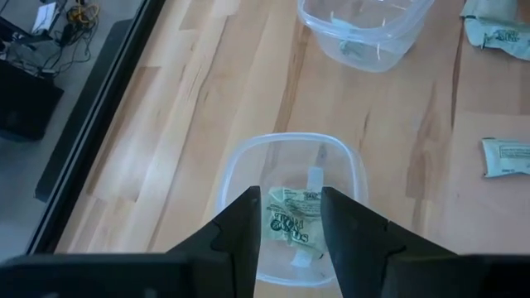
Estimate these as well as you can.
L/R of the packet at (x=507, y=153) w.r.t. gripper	right
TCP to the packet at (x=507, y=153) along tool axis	5 centimetres
